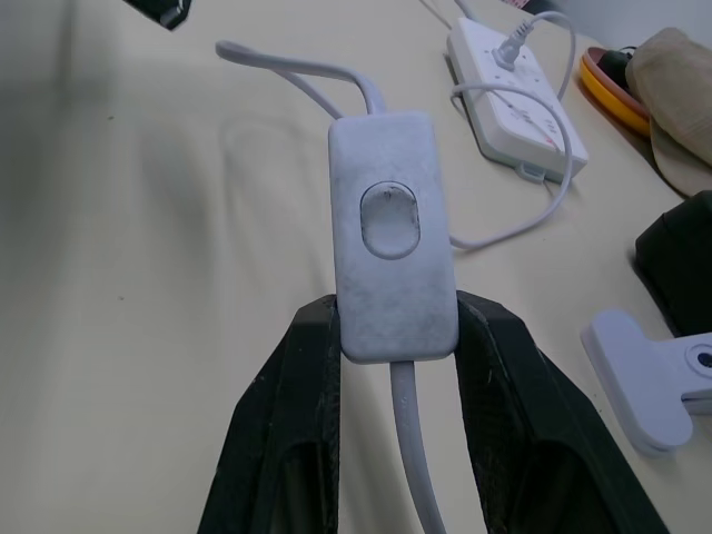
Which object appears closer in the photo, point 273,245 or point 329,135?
point 329,135

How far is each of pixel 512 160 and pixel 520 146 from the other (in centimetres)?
1.3

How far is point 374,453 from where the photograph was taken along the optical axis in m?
0.156

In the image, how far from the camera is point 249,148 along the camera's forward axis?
0.230 m

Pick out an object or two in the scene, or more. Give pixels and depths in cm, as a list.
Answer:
- switch [392, 237]: 8.9 cm

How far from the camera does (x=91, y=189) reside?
0.179 meters

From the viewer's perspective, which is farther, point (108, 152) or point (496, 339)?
point (108, 152)

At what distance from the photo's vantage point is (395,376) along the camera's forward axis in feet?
0.297

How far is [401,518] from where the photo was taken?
0.146 meters

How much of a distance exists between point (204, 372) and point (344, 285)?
88mm

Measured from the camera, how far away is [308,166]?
9.44 inches

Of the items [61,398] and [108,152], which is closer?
[61,398]

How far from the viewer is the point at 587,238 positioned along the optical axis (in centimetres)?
31.2

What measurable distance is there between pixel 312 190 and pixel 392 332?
0.156 metres

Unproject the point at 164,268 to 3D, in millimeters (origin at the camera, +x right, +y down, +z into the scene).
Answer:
(-73, 1, 171)

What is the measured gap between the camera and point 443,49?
42.4 centimetres

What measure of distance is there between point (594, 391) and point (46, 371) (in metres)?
0.239

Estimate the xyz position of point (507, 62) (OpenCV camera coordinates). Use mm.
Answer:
(133, -172, 368)
